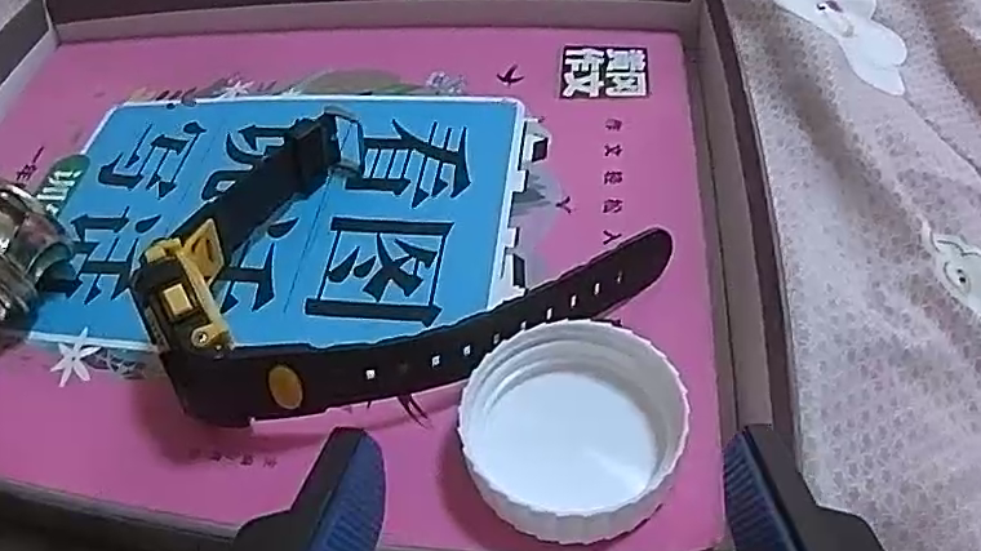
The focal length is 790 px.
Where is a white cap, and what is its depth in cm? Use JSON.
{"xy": [572, 431], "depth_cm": 17.4}
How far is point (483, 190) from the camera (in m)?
0.24
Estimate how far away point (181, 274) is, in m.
0.17
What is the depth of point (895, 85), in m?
0.30
